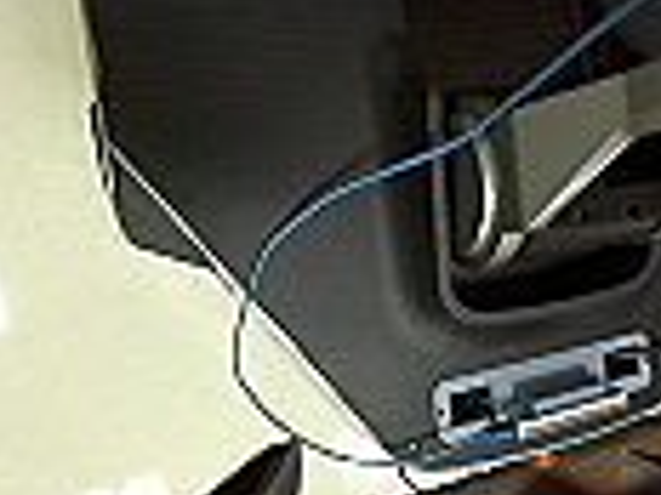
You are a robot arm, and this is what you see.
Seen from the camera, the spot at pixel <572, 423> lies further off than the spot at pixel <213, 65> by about 7.5 cm.
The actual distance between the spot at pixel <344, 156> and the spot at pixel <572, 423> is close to 31.7 cm.
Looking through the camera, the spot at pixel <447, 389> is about 42.0 cm away.
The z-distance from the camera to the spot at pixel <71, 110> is 64.1 cm.
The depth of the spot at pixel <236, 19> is 37.9 cm.
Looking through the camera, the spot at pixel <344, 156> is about 39.2 cm away.
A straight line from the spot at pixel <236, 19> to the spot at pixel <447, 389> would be 32.9 cm long.
